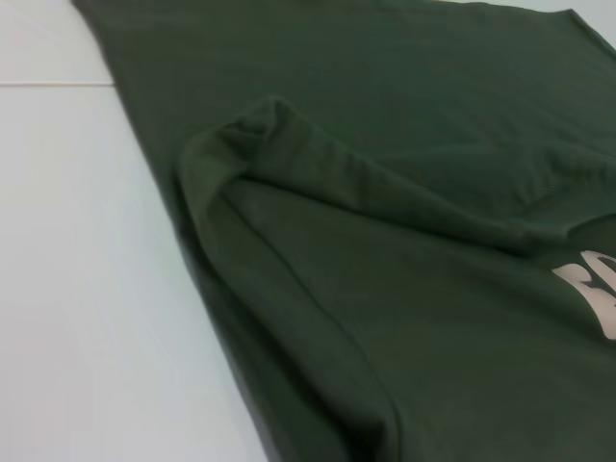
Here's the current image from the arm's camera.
Of the point at (370,25) and the point at (373,372), is the latter farther from the camera? True or false? false
closer one? the point at (416,263) / the point at (502,447)
Reply in plain English. That would be the point at (502,447).
What is the distance between the camera and the point at (457,315)? (Unit: m) Reply in plain English. About 0.270 meters from the camera.
What depth would a depth sensor at the camera report for the point at (353,62)? (Unit: m) Reply in plain English. Somewhere near 0.416 meters.
